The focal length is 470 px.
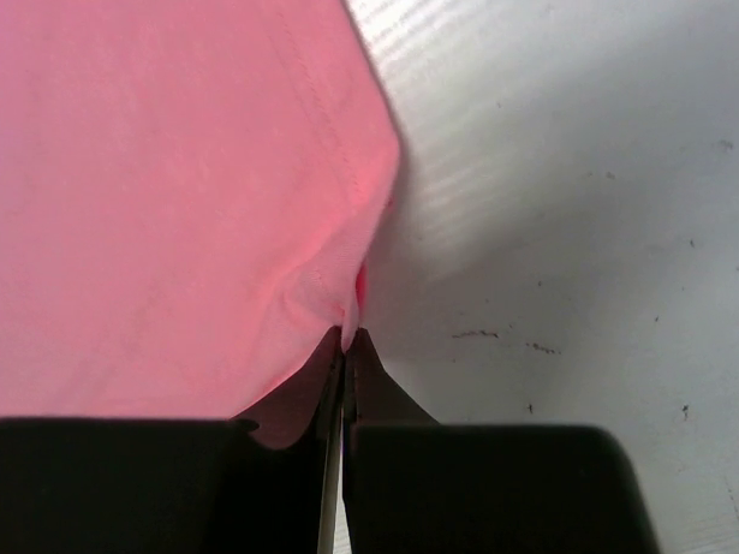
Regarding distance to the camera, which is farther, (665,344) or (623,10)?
(665,344)

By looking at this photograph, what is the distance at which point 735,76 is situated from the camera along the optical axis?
0.118 meters

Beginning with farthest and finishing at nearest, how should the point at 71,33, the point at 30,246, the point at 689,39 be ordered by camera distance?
1. the point at 30,246
2. the point at 71,33
3. the point at 689,39

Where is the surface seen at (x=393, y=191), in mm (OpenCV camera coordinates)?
(7, -26, 146)

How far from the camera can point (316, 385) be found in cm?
9.5

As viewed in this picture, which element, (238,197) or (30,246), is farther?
(30,246)

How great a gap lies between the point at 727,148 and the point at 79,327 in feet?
0.763

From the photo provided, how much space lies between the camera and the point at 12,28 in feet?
0.486

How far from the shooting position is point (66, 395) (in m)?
0.211

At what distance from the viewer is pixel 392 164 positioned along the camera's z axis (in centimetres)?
14.2

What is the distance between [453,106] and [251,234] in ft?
0.254

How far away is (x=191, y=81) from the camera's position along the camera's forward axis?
144 mm

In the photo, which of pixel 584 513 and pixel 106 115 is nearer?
pixel 584 513

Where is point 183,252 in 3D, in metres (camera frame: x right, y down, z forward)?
(-0.067, -0.009, 0.169)

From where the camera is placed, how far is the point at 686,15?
0.380 ft

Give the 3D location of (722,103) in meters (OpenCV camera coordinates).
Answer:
(0.091, -0.045, 0.121)

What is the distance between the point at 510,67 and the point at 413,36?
2.7cm

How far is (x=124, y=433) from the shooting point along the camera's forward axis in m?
0.033

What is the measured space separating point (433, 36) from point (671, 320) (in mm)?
111

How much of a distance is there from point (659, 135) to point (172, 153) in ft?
0.478

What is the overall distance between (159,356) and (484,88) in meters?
0.157

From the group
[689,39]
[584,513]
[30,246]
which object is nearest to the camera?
[584,513]

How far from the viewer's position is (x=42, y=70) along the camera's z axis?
0.152m
